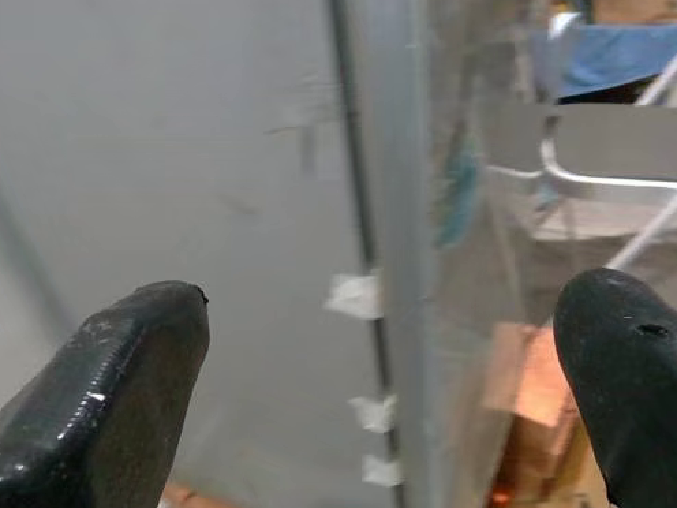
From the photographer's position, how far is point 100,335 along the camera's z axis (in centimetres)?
7.0

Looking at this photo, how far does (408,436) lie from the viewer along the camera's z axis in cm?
47.0

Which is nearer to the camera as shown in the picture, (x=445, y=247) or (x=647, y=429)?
(x=647, y=429)

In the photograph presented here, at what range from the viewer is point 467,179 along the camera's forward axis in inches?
16.21

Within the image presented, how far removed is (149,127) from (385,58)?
19.8 centimetres

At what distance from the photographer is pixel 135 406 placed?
0.067 metres

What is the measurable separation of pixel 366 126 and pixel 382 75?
0.031 metres

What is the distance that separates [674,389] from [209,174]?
370mm

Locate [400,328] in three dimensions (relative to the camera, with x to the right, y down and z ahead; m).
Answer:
(0.045, 0.055, 0.400)

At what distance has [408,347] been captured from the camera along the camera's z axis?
16.04 inches

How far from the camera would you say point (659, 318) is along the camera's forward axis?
0.245 feet

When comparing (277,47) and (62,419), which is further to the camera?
(277,47)

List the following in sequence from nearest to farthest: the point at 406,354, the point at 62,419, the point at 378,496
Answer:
the point at 62,419
the point at 406,354
the point at 378,496

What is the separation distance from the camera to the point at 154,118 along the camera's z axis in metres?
0.399

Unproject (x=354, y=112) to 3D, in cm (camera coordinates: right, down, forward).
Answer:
(0.9, -8.0, 31.9)

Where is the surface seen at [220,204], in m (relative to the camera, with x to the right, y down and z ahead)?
(-0.088, -0.037, 0.415)

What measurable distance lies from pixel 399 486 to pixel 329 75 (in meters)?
0.396

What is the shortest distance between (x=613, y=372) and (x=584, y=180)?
0.940m

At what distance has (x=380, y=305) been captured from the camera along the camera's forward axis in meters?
0.395

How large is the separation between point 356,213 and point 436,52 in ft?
0.352

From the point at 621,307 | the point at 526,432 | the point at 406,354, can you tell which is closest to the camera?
the point at 621,307

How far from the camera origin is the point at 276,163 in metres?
0.364

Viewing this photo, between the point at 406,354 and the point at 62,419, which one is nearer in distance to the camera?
the point at 62,419
